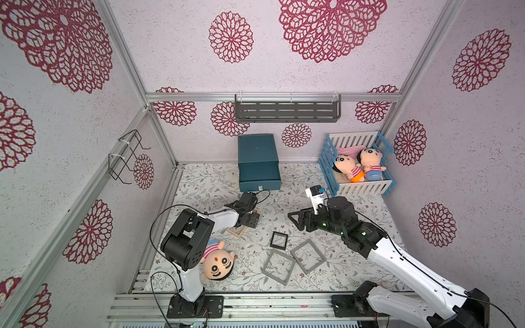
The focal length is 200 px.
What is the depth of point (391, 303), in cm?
56.8
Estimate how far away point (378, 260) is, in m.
0.509
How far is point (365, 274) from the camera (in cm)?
83.3
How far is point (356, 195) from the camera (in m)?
1.078
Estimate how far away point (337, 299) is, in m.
0.772
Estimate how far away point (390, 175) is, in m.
1.050
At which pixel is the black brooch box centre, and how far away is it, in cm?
(279, 240), 93.0 cm
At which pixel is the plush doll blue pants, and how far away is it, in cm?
(370, 158), 104.5 cm
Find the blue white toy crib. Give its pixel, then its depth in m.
(351, 163), 1.038 m
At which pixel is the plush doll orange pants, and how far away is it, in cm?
(344, 164), 104.9 cm
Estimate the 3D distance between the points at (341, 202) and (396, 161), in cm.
67.5
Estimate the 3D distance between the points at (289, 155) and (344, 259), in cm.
66.2
